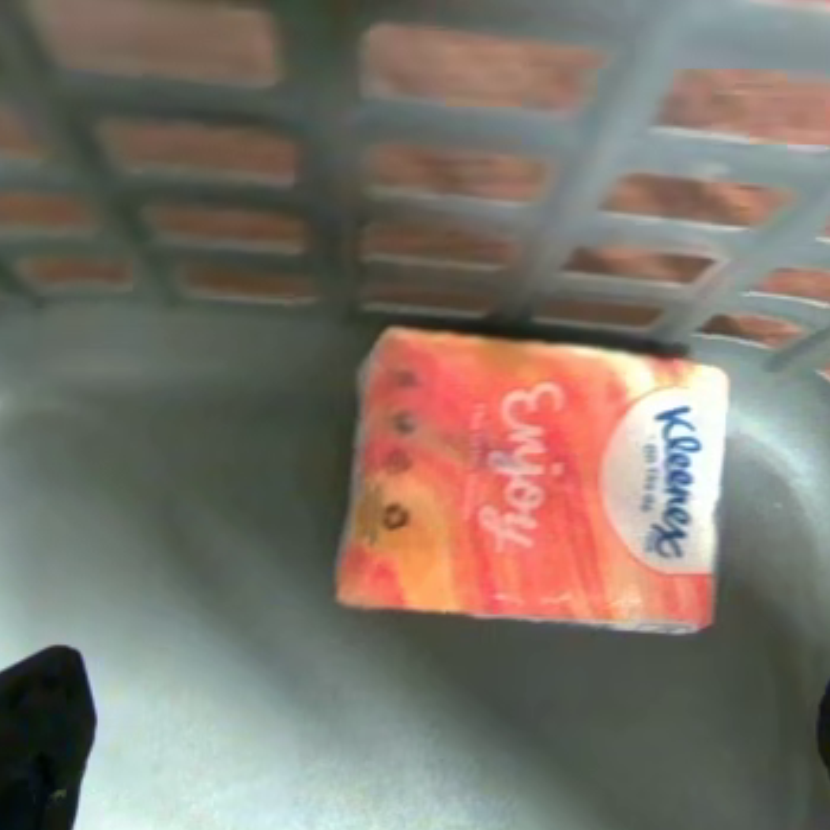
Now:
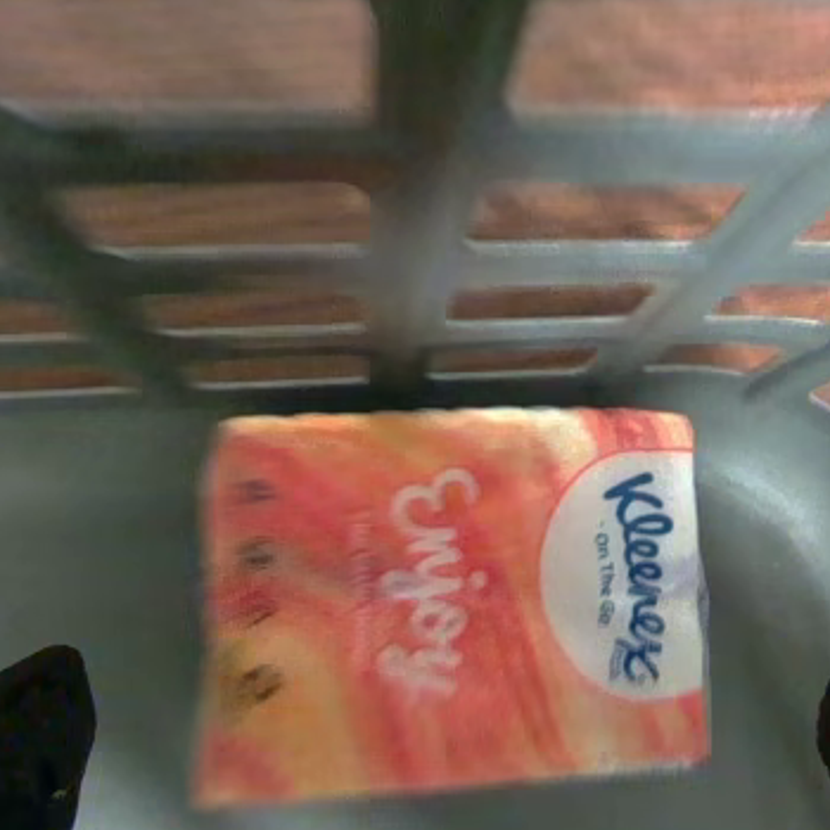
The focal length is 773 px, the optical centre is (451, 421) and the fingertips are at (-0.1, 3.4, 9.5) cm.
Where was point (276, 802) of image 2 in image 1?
[392, 606]
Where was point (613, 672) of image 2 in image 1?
[648, 547]
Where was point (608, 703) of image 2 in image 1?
[641, 570]
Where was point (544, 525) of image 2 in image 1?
[608, 433]
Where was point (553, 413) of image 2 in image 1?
[624, 354]
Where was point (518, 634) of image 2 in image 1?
[581, 511]
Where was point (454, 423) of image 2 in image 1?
[550, 351]
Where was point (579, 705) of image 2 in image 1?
[620, 568]
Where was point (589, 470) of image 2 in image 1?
[646, 398]
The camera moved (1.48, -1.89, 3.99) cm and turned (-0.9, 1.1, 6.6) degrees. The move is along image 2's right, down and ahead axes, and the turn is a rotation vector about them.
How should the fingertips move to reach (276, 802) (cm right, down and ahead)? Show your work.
Same point in image 1: (392, 606)
Lens distortion: small
Corrected for the turn = (392, 606) rotated by (0.9, -1.1, -6.6) degrees = (398, 600)
Parallax in y = 600 - 802 = -202 px
Pixels from centre = 600 - 421 = 179 px
Depth = (focal length × move down - pixels from centre × move ahead) / parallax = (773 × (-1.89) - 179 × 3.99) / (-202) = (-1460.97 - 714.21) / (-202) = -2175.18 / (-202) = 10.8 cm
Right of the camera = (x - centre x) × depth / focal length = (276 - 451) × 10.8 / 773 = -2.4 cm
Down from the camera = (y - centre y) × depth / focal length = (802 - 421) × 10.8 / 773 = 5.3 cm
Offset = (right, down, depth) - fingertips = (-2.4, 5.3, 10.8) - (-0.1, 3.4, 9.5) = (-2.3, 1.9, 1.3) cm
Between the fingers? no
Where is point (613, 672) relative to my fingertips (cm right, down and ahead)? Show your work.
Same point in image 1: (648, 547)
Lens distortion: small
Corrected for the turn = (648, 547) rotated by (0.9, -1.1, -6.6) degrees = (644, 512)
Parallax in y = 512 - 672 = -160 px
Pixels from centre = 512 - 421 = 91 px
Depth = (focal length × move down - pixels from centre × move ahead) / parallax = (773 × (-1.89) - 91 × 3.99) / (-160) = (-1460.97 - 363.09) / (-160) = -1824.06 / (-160) = 11.4 cm
Right of the camera = (x - centre x) × depth / focal length = (613 - 451) × 11.4 / 773 = 2.4 cm
Down from the camera = (y - centre y) × depth / focal length = (672 - 421) × 11.4 / 773 = 3.7 cm
Offset = (right, down, depth) - fingertips = (2.4, 3.7, 11.4) - (-0.1, 3.4, 9.5) = (2.5, 0.3, 1.9) cm
Between the fingers? no
